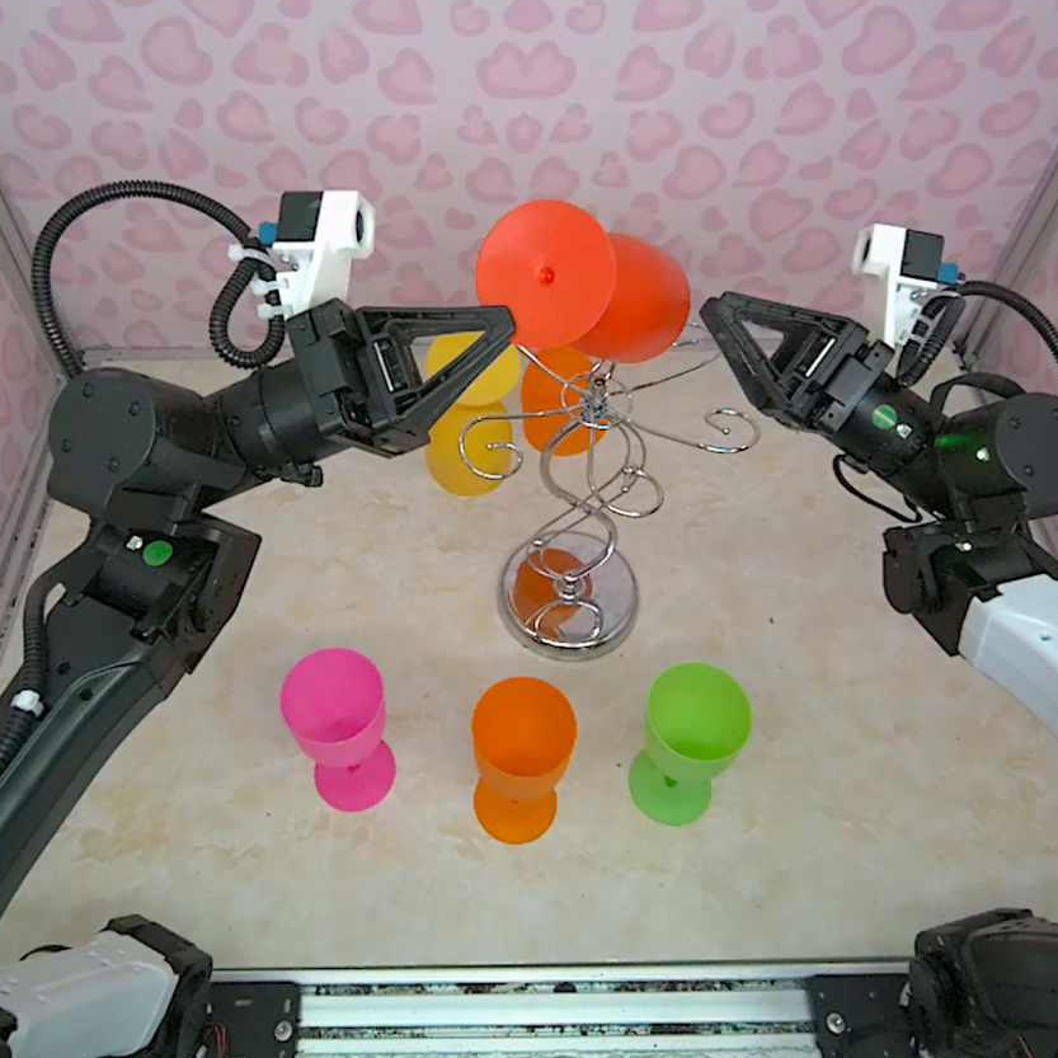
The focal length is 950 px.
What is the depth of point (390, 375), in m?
0.490
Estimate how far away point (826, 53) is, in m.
0.972
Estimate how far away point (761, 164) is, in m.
1.064
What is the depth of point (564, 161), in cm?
106.3
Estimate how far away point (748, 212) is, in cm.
111.6
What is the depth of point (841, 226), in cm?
113.1
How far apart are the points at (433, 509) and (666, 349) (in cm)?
50.7
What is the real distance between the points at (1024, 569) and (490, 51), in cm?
68.8
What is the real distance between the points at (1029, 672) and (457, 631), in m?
0.552
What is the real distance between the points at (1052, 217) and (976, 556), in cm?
68.6
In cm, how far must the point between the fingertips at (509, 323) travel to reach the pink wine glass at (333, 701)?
43.3
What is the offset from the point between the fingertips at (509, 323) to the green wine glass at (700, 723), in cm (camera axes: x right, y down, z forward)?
17.5, 30.4, 31.5
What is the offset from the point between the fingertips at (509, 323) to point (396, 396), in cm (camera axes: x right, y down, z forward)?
-5.8, 3.9, -1.3
